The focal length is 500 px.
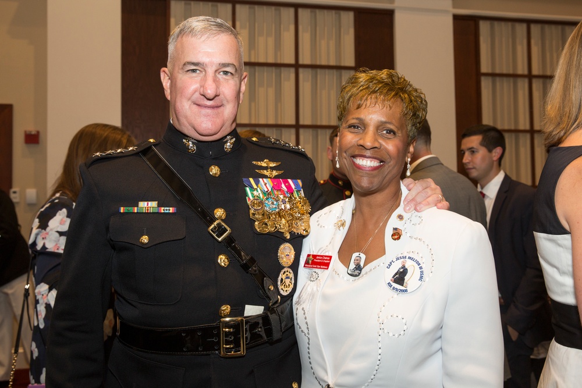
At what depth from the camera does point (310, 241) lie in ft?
5.69

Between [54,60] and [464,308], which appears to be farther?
[54,60]

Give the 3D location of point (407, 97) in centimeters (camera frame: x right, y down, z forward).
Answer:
(37, -31, 159)

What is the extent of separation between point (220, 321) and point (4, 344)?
382 centimetres

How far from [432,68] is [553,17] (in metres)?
1.83

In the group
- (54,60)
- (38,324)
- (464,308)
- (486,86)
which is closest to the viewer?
(464,308)

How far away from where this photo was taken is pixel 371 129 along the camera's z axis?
61.9 inches

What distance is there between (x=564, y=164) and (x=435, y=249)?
0.46m

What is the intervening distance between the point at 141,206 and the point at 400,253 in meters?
0.80

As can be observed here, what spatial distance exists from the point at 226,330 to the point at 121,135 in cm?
157

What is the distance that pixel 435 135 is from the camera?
18.6ft

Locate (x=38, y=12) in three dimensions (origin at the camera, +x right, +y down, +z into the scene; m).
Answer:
(-2.70, -1.94, 5.32)

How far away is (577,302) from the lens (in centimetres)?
142

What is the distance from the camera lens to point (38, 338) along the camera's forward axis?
94.7 inches

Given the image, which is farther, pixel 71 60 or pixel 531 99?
pixel 531 99

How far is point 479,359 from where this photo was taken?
1.38m

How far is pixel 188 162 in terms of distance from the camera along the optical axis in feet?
5.36

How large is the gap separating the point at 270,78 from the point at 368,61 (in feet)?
3.77

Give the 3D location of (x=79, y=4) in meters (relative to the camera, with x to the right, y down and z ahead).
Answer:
(-2.08, -1.86, 4.89)

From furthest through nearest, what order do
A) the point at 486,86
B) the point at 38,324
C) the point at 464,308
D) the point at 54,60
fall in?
the point at 486,86 → the point at 54,60 → the point at 38,324 → the point at 464,308

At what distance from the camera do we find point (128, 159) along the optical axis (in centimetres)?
162

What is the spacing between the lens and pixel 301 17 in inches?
218

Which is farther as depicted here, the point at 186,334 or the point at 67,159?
the point at 67,159
